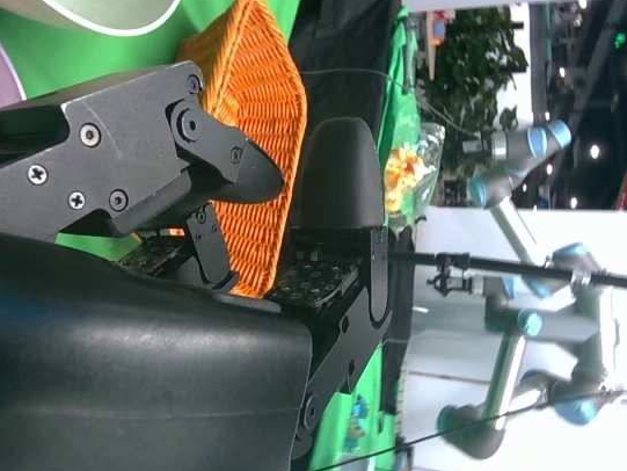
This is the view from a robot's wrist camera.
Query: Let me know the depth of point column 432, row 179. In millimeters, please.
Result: 1047 millimeters
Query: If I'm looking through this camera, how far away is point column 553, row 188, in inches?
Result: 221.7 inches
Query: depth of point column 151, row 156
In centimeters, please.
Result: 10.3 centimeters
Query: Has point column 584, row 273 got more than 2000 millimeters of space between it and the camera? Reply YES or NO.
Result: NO
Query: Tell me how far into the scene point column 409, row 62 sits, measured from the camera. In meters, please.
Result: 1.232 meters
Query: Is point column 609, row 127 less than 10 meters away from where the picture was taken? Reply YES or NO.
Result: YES
